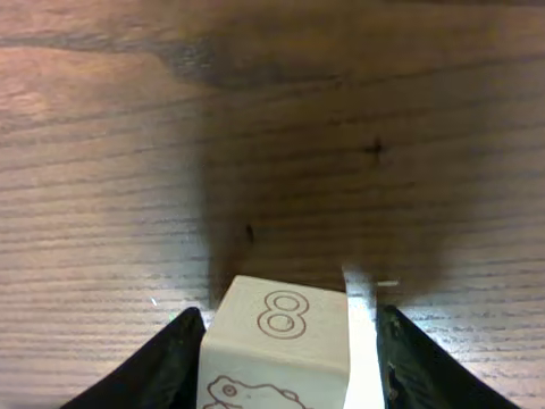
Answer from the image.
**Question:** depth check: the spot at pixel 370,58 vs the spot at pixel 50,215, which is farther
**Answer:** the spot at pixel 50,215

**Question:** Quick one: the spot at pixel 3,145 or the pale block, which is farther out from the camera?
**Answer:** the spot at pixel 3,145

